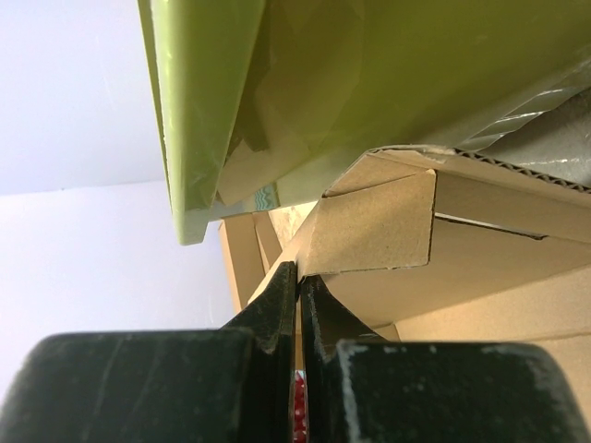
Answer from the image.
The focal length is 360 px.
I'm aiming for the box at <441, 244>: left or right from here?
right
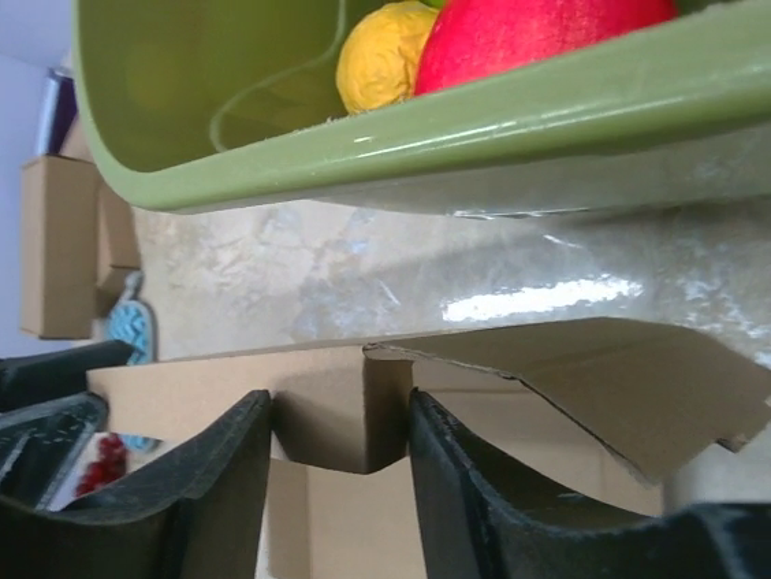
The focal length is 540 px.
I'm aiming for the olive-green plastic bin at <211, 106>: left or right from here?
left
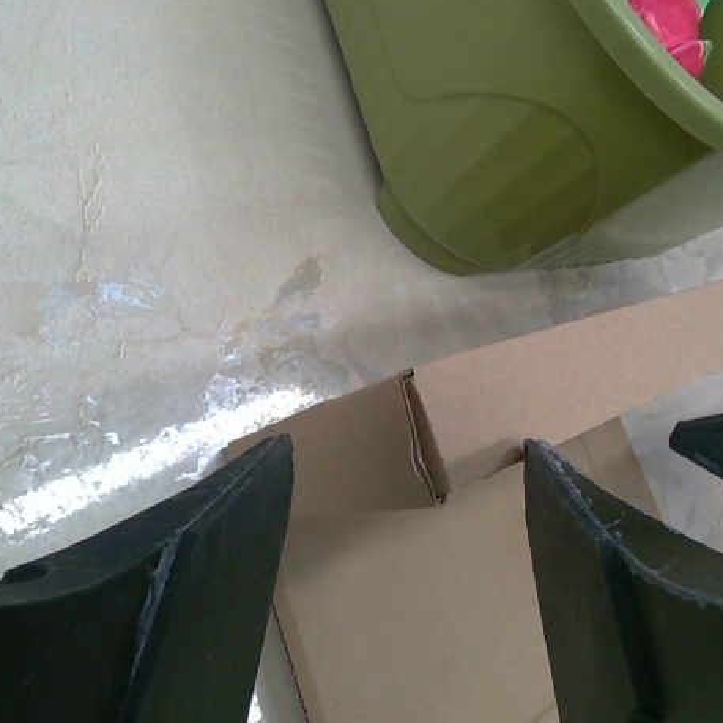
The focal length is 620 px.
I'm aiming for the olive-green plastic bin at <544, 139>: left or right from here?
right
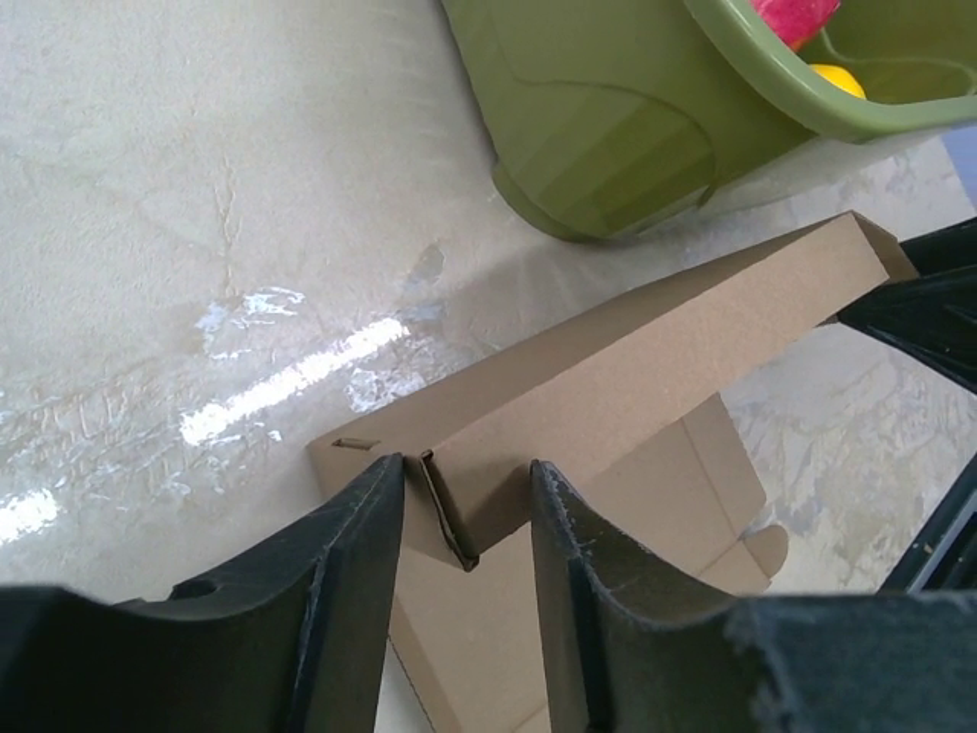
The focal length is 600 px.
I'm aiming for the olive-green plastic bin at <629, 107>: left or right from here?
right
